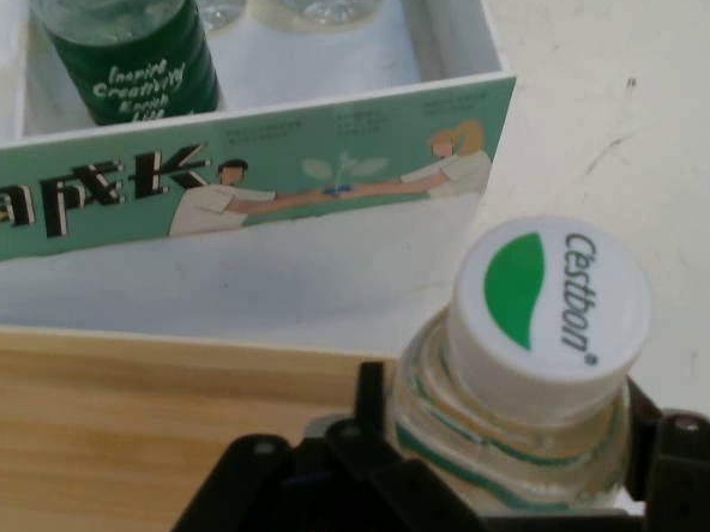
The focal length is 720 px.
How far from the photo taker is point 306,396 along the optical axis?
1.016 feet

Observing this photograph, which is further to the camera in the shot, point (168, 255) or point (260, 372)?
point (168, 255)

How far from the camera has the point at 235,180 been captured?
1.054ft

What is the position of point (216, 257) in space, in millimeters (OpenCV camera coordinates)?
(-66, -4, 347)

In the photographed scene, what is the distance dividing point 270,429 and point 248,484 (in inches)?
7.44

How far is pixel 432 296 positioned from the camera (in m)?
0.335

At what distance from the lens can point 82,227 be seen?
1.092ft

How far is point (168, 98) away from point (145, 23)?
0.124 feet

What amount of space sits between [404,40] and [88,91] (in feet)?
0.590

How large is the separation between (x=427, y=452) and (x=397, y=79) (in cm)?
27.6

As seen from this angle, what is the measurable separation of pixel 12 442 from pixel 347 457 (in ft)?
0.760

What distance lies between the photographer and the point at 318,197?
0.343 metres

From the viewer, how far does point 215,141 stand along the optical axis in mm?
296

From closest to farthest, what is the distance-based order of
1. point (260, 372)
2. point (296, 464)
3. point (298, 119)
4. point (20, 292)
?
point (296, 464), point (298, 119), point (260, 372), point (20, 292)

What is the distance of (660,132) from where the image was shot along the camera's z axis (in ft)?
1.229

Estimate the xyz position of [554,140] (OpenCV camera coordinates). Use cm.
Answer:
(10.2, -6.4, 37.4)

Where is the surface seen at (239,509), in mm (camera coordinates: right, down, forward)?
(-18, 37, 110)

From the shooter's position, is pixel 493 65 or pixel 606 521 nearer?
pixel 606 521

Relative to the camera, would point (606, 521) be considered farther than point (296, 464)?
No

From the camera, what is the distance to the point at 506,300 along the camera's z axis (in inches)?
5.23

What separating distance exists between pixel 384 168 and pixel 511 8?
151 millimetres

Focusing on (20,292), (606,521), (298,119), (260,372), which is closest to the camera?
(606,521)

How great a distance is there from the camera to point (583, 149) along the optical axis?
0.371 metres
